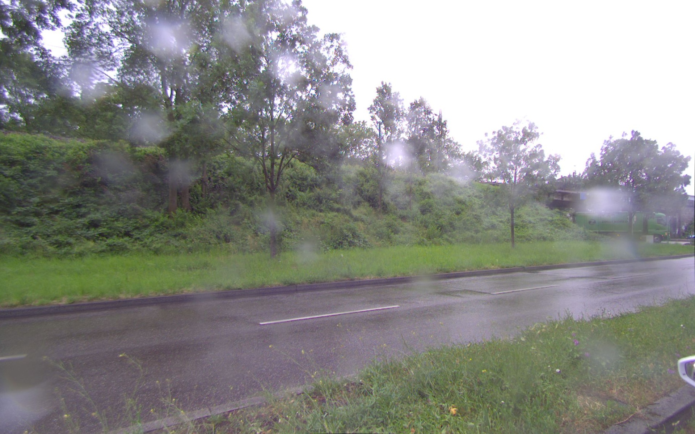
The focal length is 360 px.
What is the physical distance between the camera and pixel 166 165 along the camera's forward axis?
16708 mm

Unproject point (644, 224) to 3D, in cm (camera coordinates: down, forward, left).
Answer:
(53, 4445, -3677)

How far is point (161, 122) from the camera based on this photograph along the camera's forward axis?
11980mm

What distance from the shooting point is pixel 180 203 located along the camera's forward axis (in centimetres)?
1759

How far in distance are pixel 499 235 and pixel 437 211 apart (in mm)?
4540

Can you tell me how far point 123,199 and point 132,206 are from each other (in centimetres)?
79

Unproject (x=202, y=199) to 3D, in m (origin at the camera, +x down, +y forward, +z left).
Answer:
(-0.98, 18.40, 7.64)

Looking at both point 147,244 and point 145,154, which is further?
point 145,154

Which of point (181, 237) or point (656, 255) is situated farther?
point (656, 255)

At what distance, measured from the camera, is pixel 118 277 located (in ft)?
28.9

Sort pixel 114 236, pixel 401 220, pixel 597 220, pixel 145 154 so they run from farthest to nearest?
pixel 597 220 > pixel 401 220 > pixel 145 154 > pixel 114 236

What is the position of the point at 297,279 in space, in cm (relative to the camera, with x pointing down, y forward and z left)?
(159, 986, 145)

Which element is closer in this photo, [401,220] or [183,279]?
[183,279]

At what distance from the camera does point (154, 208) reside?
15.7 meters

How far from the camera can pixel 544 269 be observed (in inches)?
629

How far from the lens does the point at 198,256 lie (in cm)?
1289

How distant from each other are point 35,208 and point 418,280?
51.3 ft

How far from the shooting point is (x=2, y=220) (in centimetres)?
1351

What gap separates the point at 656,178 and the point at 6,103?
1501 inches

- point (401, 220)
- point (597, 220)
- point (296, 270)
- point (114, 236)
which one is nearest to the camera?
point (296, 270)

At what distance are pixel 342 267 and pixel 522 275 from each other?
340 inches

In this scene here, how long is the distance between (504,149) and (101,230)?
19.3 metres

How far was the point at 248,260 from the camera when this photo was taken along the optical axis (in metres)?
12.6
